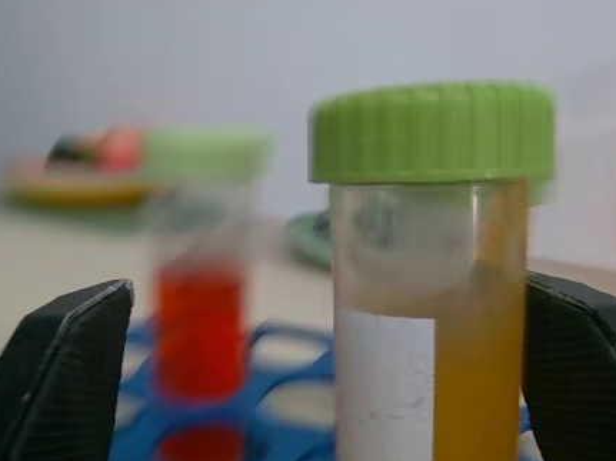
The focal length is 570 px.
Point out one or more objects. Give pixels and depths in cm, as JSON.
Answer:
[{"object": "yellow-filled tube", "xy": [430, 388], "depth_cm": 7.1}]

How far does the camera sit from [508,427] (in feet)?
0.241

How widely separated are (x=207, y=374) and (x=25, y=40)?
82.5 centimetres

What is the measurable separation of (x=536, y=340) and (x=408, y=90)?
43 mm

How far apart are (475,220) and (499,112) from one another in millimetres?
13

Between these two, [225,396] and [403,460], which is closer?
[403,460]

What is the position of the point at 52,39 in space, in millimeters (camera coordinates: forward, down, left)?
(788, -274, 365)

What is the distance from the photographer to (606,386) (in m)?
0.069

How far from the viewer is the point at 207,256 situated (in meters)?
0.150

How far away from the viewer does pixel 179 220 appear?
0.149 meters

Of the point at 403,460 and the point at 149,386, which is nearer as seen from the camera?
the point at 403,460

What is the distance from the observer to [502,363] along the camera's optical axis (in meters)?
0.072

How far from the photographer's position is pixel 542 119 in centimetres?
7.2

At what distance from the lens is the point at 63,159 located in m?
0.659

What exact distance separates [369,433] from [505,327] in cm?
2.2

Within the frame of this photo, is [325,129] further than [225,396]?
No

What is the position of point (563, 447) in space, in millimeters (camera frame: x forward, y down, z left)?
(79, 30, -35)

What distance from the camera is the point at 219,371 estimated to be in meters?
0.156
